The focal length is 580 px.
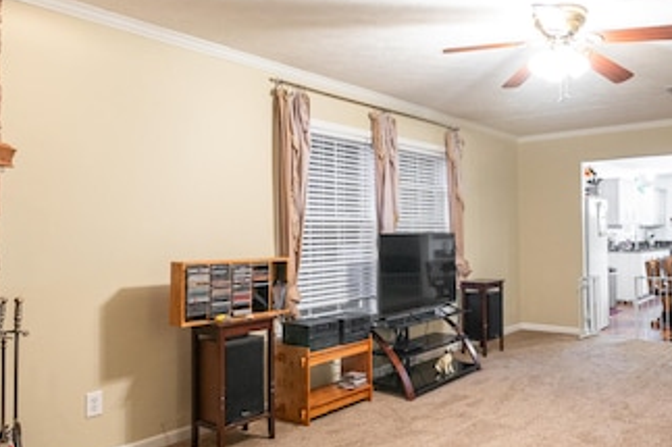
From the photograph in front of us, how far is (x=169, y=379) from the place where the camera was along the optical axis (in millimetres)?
3709

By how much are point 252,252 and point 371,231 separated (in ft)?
4.32

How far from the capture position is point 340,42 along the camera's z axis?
373 cm

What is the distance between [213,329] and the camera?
3562mm

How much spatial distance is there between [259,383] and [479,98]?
3072 mm

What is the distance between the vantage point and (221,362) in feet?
11.2

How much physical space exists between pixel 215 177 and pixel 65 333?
1257 millimetres

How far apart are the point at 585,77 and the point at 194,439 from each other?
3728 millimetres

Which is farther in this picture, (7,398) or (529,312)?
(529,312)

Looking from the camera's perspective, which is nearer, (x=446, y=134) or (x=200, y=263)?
(x=200, y=263)

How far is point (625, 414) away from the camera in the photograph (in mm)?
3700

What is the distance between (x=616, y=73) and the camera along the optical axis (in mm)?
3060

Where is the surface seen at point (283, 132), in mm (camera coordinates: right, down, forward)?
(-340, -661, 4262)

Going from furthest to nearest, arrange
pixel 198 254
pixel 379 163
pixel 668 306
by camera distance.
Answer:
pixel 668 306, pixel 379 163, pixel 198 254

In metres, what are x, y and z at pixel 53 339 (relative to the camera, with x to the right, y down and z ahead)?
(-1.40, 0.59, 3.23)

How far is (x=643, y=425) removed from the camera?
3.48 meters

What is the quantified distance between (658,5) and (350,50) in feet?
6.28

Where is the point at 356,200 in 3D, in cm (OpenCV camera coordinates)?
(21, -20, 501)

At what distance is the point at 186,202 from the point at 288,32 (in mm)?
1226

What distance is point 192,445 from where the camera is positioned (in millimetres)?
3616

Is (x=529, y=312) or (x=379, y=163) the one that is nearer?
(x=379, y=163)

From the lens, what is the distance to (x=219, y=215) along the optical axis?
13.0ft

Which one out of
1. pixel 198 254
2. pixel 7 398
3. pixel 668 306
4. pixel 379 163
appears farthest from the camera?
pixel 668 306
